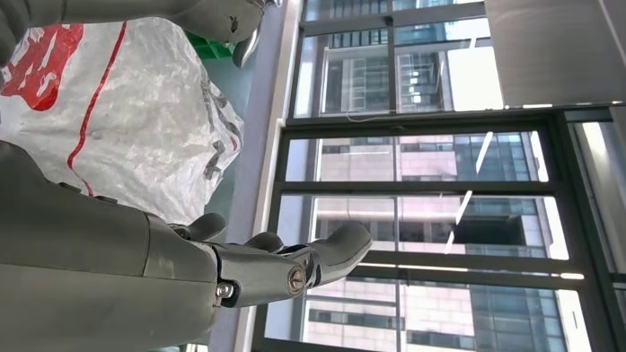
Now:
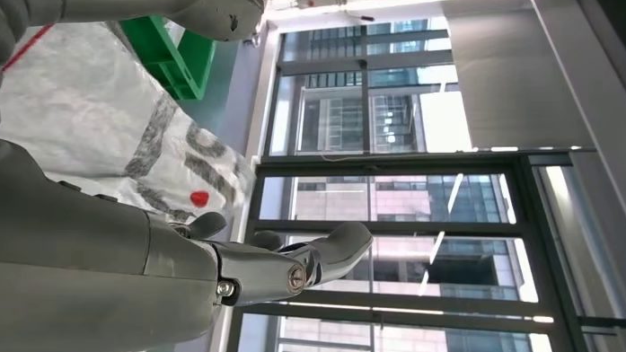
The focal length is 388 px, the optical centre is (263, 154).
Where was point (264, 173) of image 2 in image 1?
[289, 136]
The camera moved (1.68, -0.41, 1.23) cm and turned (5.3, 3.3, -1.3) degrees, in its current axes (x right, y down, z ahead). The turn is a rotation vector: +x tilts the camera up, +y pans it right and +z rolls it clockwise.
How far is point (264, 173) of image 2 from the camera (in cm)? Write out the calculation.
Match in image 1: (289, 136)
Lens distortion: small
With the camera's turn undone = (289, 136) rotated by (-5.3, -3.3, 1.3) degrees = (267, 172)
Parallax in x = 267 - 264 = 3 px, too small to triangulate
Estimated depth ~ 318.7 cm
